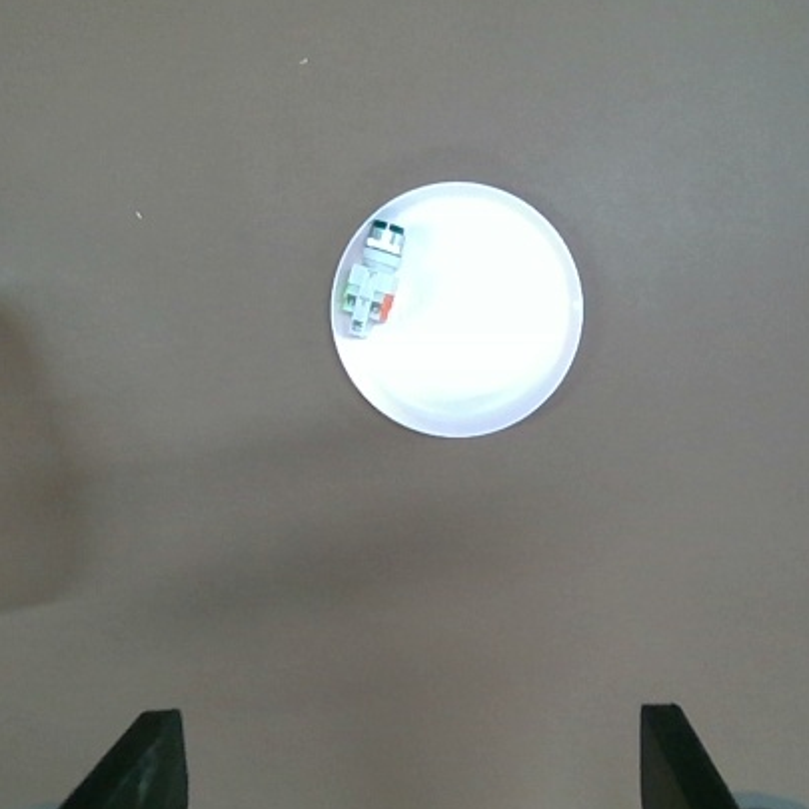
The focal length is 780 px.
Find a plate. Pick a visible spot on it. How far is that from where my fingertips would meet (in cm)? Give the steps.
Where the fingertips would meet: pixel (413, 722), depth ~ 16.4 cm
Plate: pixel (474, 346), depth ~ 58.4 cm
Forward = object depth - fingertip depth = 58.4 - 16.4 = 42.0 cm
Right of the fingertips ~ 1.8 cm
Down from the fingertips ~ -13.1 cm
Distance = sqrt(forward**2 + right**2 + down**2) = sqrt(42.0**2 + 1.8**2 + (-13.1)**2) = 44.0 cm
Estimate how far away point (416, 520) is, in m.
0.611
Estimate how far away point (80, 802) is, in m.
0.115
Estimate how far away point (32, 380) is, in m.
0.603
